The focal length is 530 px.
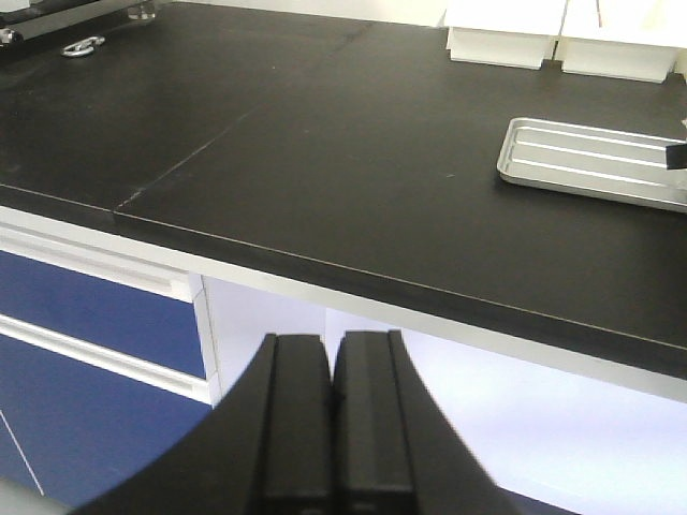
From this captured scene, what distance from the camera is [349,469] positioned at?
0.077 meters

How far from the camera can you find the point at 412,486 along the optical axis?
0.071m

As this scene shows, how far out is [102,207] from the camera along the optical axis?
43.8cm

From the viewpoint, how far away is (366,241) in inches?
15.73

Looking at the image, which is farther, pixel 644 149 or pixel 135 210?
pixel 644 149

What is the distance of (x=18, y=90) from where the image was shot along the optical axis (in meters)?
0.659

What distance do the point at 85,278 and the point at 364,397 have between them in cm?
51.6

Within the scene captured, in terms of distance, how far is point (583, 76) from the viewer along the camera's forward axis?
73.1cm

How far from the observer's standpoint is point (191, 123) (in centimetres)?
58.1

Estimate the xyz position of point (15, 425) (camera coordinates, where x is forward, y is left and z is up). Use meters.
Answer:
(0.801, 0.485, -0.287)

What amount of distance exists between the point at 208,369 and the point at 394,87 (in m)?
0.416

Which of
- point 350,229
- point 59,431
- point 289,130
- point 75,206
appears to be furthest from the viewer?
point 59,431

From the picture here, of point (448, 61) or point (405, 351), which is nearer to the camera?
point (405, 351)

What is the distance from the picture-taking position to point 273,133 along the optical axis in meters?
0.561

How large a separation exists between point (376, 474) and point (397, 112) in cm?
57.2

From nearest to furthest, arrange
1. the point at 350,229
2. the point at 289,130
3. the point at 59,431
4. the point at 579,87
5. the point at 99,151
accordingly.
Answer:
the point at 350,229 → the point at 99,151 → the point at 289,130 → the point at 579,87 → the point at 59,431

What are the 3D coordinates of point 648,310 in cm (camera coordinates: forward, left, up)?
(34.0, -20.0, -4.8)

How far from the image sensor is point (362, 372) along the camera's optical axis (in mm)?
99

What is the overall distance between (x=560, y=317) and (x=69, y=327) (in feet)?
1.715

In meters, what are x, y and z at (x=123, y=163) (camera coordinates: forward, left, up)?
(0.502, 0.201, 0.069)

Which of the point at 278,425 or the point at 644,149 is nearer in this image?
the point at 278,425

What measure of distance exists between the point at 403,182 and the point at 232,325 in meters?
0.244

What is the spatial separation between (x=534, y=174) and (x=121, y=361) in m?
0.484
